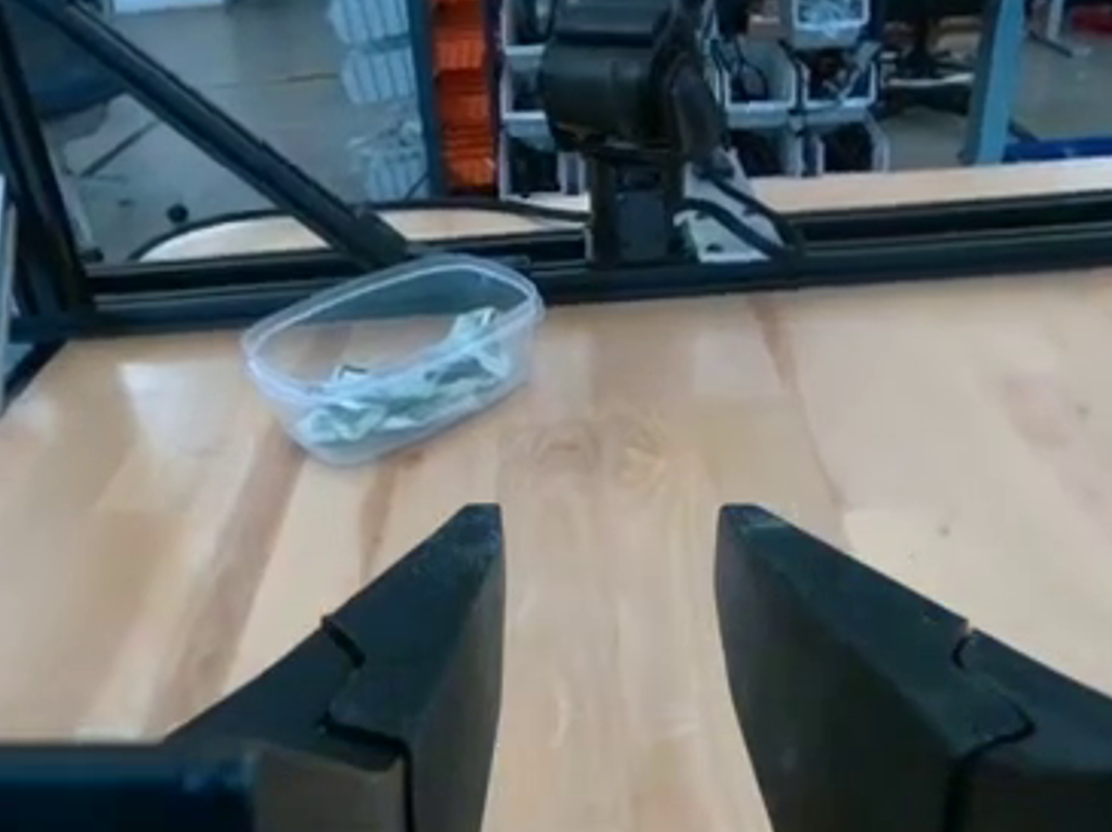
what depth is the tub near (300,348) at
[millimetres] 526 millimetres
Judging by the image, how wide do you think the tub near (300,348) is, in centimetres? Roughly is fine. 15 centimetres
